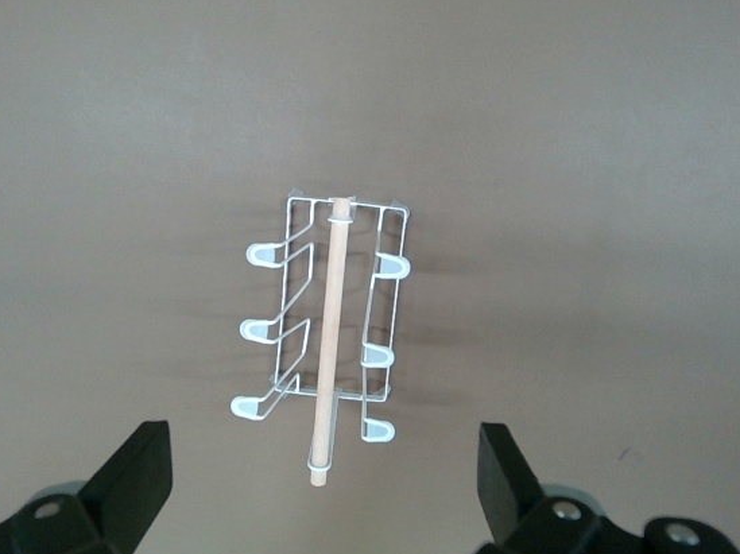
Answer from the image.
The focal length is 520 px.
Looking down the gripper's axis, how far ahead of the tips is the cup holder at pixel (328, 333)? I need it in metres.
=> 0.264 m
Is the cup holder at pixel (328, 333) within 0.016 m of the gripper's line of approach?
=> nope
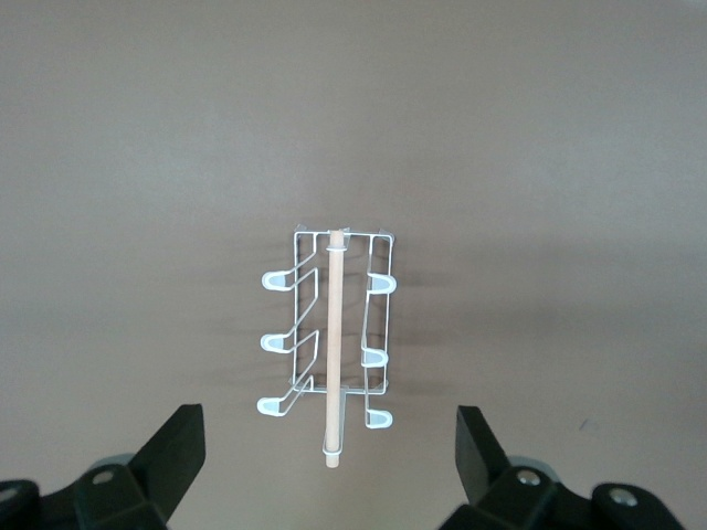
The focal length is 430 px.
Looking down the gripper's axis, how far ahead of the tips is the cup holder at pixel (329, 342)? I need it in metres.
=> 0.264 m
